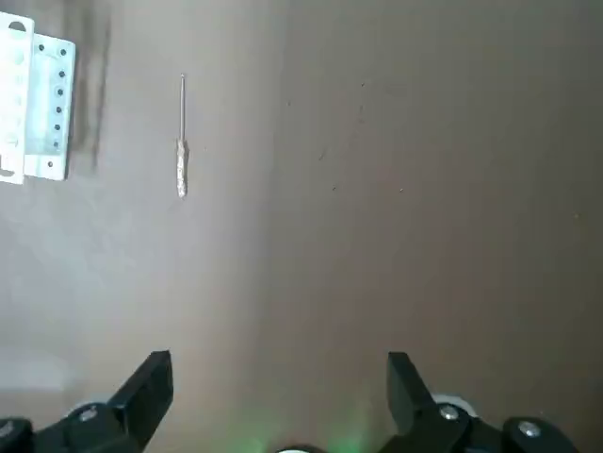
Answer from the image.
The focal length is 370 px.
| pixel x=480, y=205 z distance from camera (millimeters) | 620 |
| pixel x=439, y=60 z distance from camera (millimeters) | 581 |
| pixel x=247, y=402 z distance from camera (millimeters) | 683 |
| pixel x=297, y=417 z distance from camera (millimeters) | 688 |
